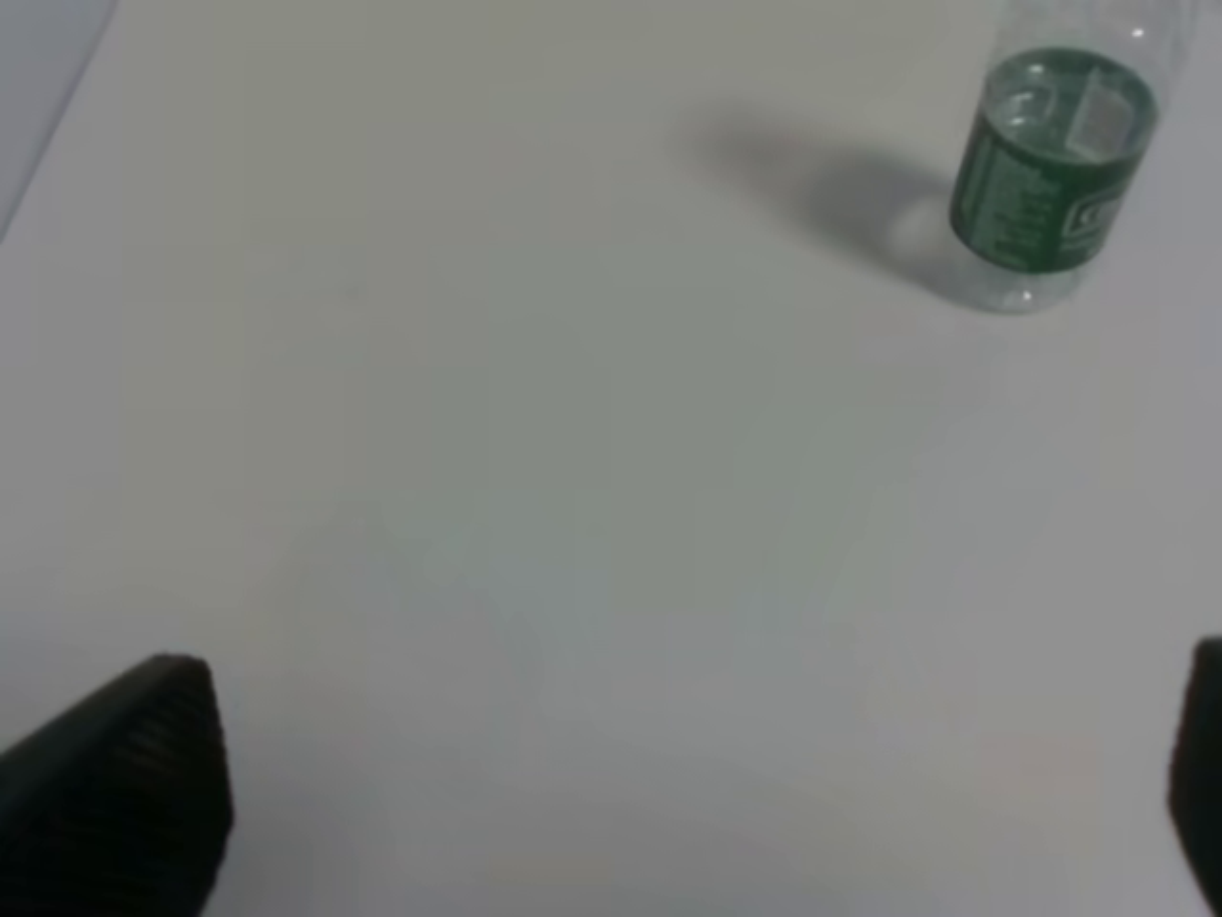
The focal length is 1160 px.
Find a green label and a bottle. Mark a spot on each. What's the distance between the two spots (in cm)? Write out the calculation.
Green label: pixel (1066, 119), depth ≈ 38.1 cm
Bottle: pixel (1083, 71), depth ≈ 37.5 cm
Gap across the image ≈ 1.4 cm
Depth gap = 38.1 − 37.5 = 0.6 cm
Distance = √(gap across the image² + depth gap²) = √(1.4² + 0.6²) = 1.5 cm
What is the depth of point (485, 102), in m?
0.53
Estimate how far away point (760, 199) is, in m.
0.49
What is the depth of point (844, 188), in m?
0.49
